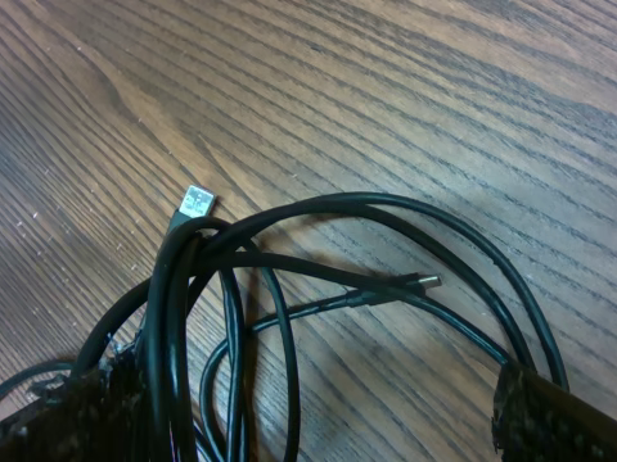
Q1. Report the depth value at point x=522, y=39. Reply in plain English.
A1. About 0.16 m from the camera.

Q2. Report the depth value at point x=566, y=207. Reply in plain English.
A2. Roughly 0.15 m.

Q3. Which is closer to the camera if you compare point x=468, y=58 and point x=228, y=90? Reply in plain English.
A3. Closer: point x=468, y=58

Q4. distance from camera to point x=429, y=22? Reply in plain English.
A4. It's about 0.17 m away.

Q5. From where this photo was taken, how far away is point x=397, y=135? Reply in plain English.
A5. Depth: 0.17 m.

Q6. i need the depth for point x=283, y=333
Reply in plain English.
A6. Depth: 0.17 m.

